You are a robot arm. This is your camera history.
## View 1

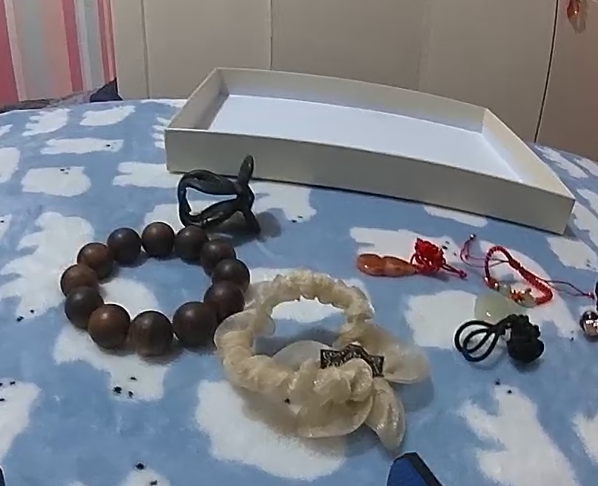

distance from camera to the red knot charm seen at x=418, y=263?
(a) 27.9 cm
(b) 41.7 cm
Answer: a
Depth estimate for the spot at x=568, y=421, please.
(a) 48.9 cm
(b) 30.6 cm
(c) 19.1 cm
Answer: c
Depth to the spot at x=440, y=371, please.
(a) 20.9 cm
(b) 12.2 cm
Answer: a
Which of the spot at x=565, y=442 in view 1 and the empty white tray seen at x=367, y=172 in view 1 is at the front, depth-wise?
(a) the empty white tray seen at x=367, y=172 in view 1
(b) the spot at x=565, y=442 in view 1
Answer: b
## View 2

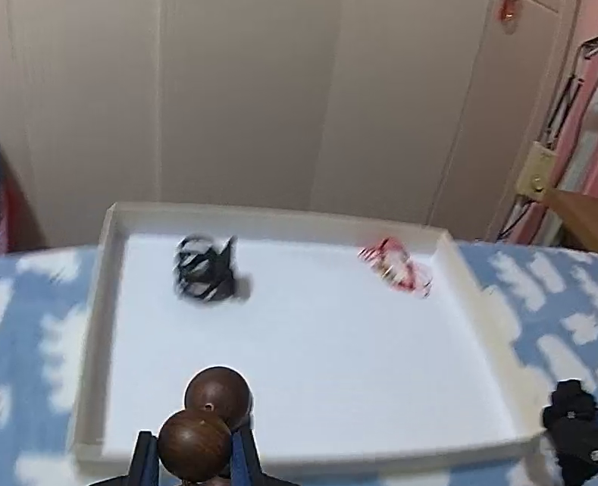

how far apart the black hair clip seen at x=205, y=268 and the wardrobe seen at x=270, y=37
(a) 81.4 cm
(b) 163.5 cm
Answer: a
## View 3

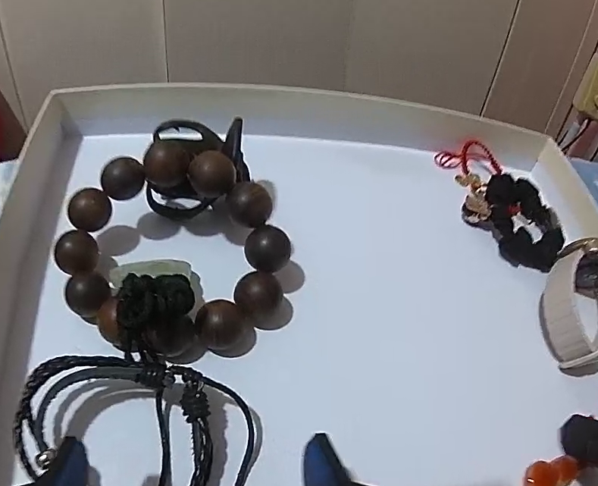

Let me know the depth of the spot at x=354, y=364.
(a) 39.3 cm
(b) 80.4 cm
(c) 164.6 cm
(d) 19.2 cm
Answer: d
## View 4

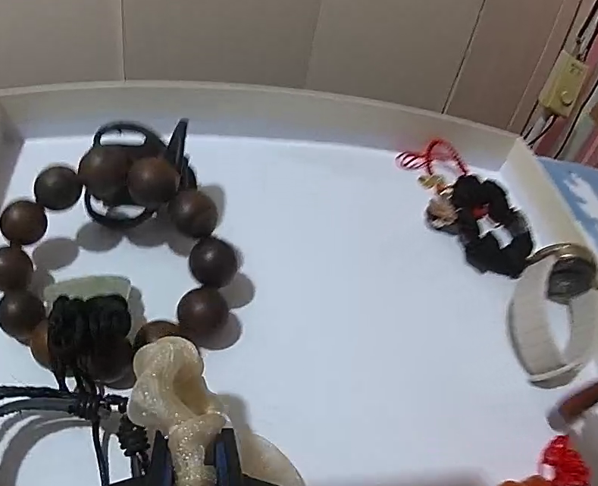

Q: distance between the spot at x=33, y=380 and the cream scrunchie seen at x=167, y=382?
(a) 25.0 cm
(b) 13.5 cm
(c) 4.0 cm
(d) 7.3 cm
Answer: d
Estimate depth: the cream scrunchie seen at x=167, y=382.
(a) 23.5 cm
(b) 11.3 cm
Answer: b
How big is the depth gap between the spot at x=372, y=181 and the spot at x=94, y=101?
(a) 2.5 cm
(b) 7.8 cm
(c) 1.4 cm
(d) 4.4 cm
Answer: d
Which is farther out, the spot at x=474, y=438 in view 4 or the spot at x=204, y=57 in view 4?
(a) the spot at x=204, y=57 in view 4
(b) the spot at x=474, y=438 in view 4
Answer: a
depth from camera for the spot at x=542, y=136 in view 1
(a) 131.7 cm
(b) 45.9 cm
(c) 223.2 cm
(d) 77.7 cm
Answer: a
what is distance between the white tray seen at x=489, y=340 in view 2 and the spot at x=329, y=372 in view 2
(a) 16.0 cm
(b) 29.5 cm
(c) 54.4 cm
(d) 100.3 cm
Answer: a
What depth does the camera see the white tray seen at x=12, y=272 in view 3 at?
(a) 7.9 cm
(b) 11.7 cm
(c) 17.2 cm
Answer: c
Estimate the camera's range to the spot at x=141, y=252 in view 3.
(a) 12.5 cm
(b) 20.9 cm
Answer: b
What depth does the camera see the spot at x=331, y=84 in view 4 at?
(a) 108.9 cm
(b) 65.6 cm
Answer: a
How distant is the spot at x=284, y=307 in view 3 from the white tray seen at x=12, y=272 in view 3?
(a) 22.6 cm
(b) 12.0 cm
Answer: b
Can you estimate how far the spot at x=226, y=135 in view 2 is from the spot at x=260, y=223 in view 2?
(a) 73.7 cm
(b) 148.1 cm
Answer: a
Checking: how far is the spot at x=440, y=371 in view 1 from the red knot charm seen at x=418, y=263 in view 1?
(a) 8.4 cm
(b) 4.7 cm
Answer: a
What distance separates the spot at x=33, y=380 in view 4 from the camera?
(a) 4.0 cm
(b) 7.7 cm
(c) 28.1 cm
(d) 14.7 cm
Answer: d
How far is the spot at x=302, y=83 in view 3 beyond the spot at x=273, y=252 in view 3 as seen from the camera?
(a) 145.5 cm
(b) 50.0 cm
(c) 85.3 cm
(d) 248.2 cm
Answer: c
